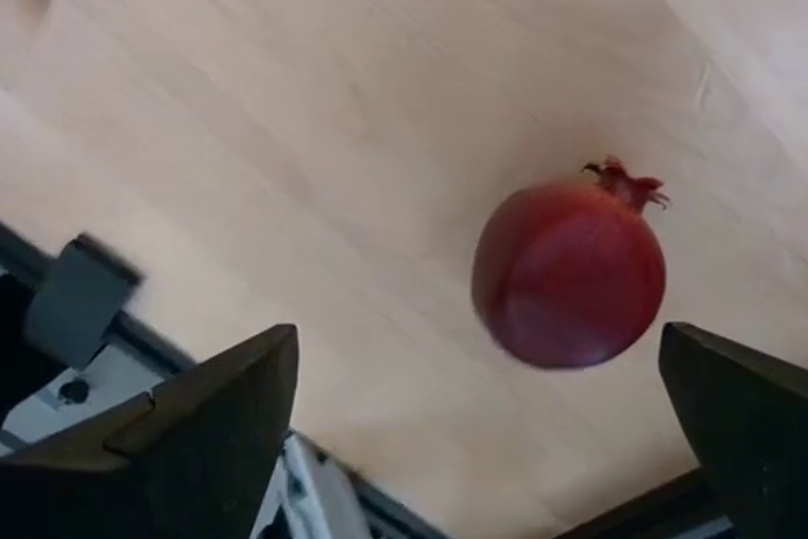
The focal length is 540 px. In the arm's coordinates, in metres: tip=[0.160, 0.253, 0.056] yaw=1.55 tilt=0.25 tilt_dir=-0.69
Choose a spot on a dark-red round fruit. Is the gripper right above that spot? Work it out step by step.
Dark-red round fruit: at (569, 275)
Spot straight below the gripper: (486, 280)
Offset right in the picture: about 0.018 m
Offset up in the picture: about 0.005 m
Picture right, in the arm's axes = (cos(yaw), sin(yaw)) = (cos(1.55), sin(1.55)) = (0.021, 1.000)
Picture up, in the arm's axes = (-sin(yaw), cos(yaw)) = (-1.000, 0.021)
Move = offset right * picture right + offset up * picture up = 0.018 * (0.021, 1.000) + 0.005 * (-1.000, 0.021) = (-0.005, 0.018) m
Goal = tip + move = (0.160, 0.253) + (-0.005, 0.018) = (0.155, 0.271) m
Distance to move = sqrt((-0.005)^2 + 0.018^2) = 0.019 m
Lined up (within 0.02 m)? 0.019 < 0.02, so yes
